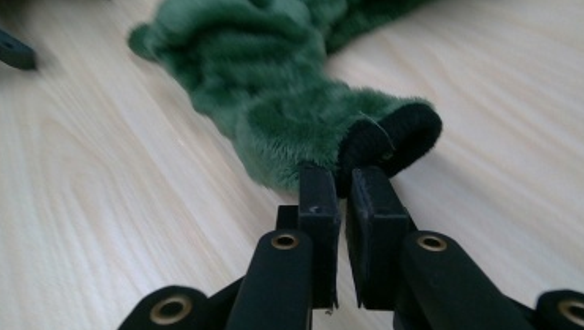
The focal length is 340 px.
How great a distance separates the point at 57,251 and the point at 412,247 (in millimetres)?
161

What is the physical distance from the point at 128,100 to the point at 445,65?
0.184 m

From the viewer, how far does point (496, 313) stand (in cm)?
5.0

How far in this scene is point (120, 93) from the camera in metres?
0.210

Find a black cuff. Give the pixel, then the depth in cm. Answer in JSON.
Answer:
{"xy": [400, 133], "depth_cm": 10.4}

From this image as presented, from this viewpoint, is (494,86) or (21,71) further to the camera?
(21,71)

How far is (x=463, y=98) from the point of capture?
0.572ft

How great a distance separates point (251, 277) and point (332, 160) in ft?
0.155

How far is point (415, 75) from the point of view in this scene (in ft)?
0.613

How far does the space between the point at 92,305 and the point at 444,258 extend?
0.143 metres

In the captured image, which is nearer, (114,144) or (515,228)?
(515,228)

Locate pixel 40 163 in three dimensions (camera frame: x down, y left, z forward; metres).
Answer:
(-0.001, 0.136, 0.189)

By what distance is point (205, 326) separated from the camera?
0.055 m

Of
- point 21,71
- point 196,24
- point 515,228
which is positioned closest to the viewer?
point 515,228

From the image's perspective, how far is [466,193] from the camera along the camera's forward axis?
0.148 metres

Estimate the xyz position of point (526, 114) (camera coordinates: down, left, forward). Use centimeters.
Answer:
(-2.5, -11.6, 16.4)

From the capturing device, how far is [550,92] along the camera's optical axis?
0.556ft

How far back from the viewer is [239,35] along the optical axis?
0.168 metres
